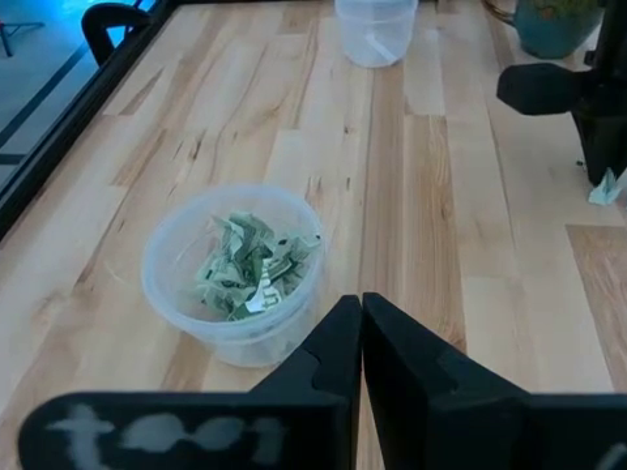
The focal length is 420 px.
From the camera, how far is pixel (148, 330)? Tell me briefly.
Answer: Pixel (148, 330) has a depth from the camera of 12 inches.
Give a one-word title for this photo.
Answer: Sorting
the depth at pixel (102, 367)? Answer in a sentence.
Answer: Seen from the camera, pixel (102, 367) lies at a depth of 12 inches.
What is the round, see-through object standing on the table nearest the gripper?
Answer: A clear plastic tub
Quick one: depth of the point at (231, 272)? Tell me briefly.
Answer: The point at (231, 272) is at a depth of 10 inches.
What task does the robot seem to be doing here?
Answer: Moving crumpled paper pieces into a tub
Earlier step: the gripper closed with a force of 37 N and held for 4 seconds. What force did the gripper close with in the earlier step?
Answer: 37 N
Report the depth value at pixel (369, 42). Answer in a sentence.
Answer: Relative to the camera, pixel (369, 42) sits at a depth of 19 inches.
